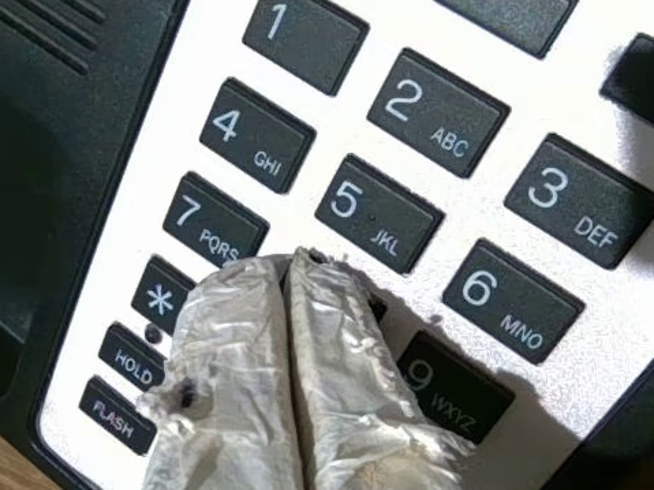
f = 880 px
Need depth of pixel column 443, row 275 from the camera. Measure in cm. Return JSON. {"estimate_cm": 11.4}
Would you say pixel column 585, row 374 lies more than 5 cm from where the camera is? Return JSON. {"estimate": true}
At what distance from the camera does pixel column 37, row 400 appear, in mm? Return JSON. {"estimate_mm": 149}
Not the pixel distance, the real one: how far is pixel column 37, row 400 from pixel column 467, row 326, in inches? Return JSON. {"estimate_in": 3.1}
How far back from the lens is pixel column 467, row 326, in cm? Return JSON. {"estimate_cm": 11.4}
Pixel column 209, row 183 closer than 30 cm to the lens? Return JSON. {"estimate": true}
